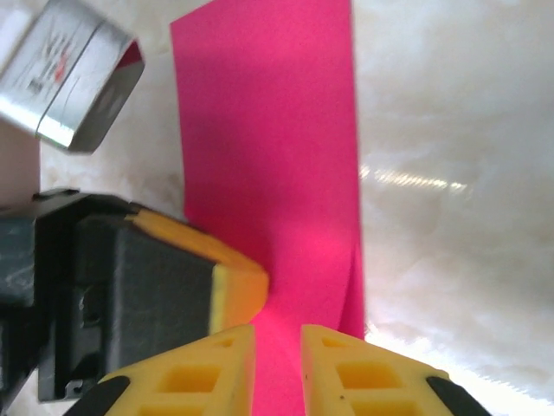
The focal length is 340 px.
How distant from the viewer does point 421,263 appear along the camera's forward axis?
0.398 ft

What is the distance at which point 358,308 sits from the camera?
0.135 m

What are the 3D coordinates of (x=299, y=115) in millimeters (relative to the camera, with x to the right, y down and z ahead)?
(9, -39, 140)

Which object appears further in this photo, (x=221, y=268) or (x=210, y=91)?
(x=210, y=91)

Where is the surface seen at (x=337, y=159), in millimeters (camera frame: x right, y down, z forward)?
(23, -21, 133)

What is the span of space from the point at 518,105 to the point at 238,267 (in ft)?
0.356

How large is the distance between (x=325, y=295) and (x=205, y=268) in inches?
2.11

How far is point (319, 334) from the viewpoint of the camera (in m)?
0.082

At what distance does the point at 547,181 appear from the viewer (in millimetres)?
100

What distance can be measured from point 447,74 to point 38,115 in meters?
0.124

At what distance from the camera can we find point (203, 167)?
16.9cm

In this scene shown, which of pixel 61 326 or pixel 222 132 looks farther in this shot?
pixel 222 132

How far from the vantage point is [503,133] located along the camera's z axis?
105 mm

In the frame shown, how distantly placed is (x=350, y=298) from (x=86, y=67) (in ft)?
0.391

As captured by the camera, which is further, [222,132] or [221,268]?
[222,132]

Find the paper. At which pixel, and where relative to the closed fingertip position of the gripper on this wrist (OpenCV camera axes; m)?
(268, 147), offset (-0.004, -0.063, 0.055)

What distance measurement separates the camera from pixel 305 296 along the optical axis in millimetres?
147

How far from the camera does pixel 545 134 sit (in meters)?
0.100
